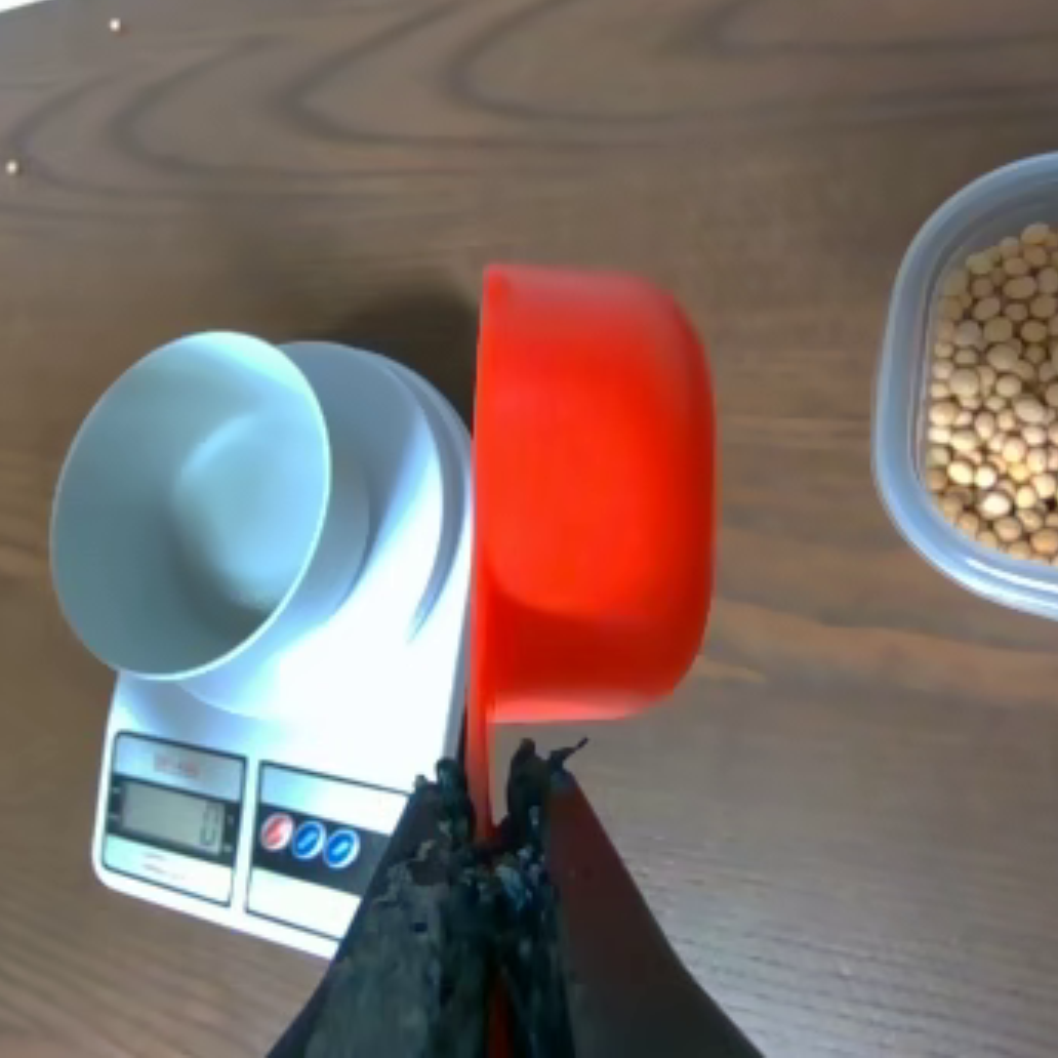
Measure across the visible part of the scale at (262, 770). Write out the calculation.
True size: about 21.5 cm
Opposite edges: (188, 912), (442, 400)
Apparent size = sqrt((442 - 188)^2 + (912 - 400)^2) = 572 px
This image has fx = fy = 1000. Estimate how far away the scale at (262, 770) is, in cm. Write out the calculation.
Distance from the camera = focal length * true size / apparent size = 1000 * 21.5 / 572 = 37.6 cm
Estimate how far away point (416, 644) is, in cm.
35.1
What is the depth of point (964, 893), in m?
0.280
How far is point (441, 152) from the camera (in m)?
0.430
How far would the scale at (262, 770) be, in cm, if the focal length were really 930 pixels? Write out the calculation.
Distance from the camera = focal length * true size / apparent size = 930 * 21.5 / 572 = 35.0 cm
